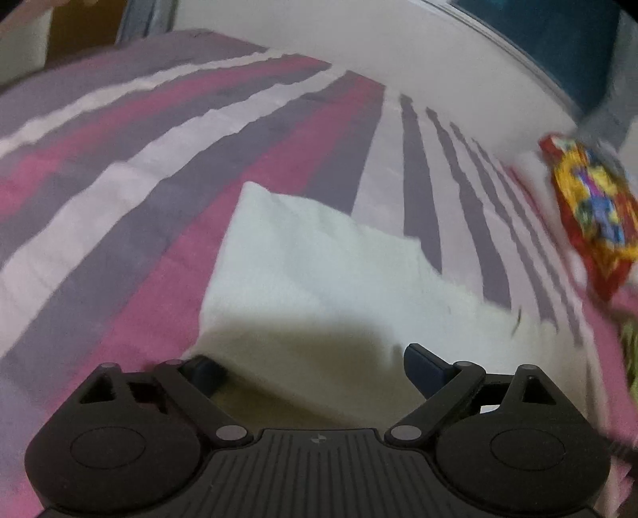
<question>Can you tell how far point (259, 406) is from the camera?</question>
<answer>5.1in</answer>
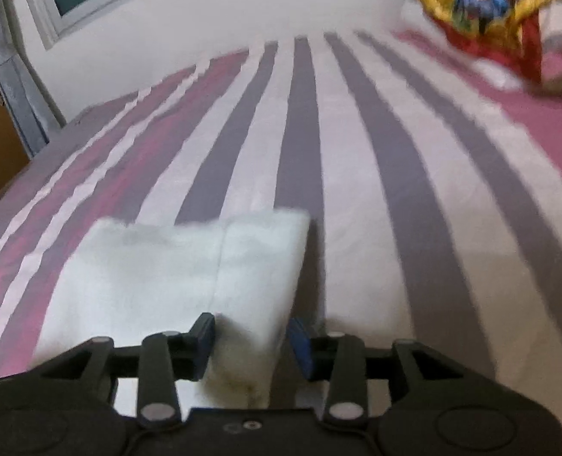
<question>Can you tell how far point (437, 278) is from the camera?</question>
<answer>7.7in</answer>
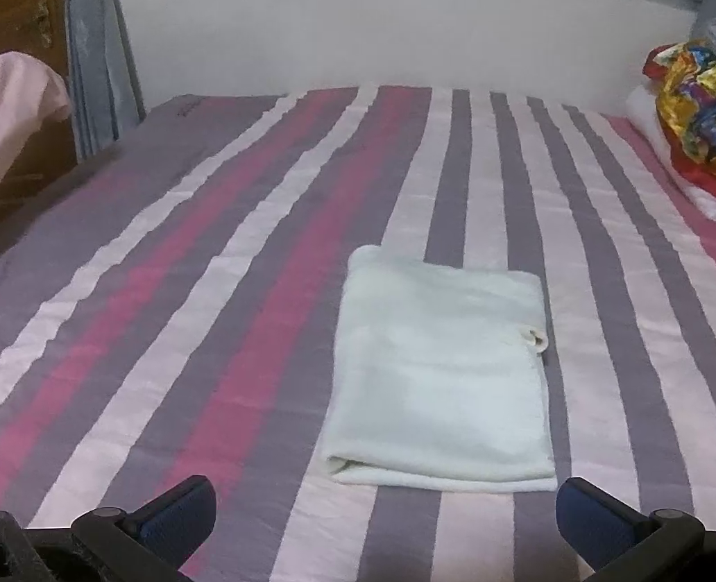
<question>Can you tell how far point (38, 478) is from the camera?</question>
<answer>14.4in</answer>
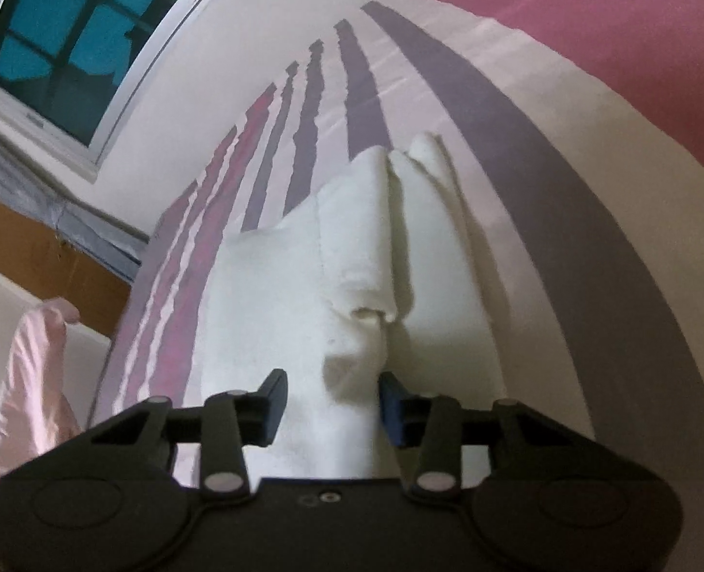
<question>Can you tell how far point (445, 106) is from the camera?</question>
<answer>10.6in</answer>
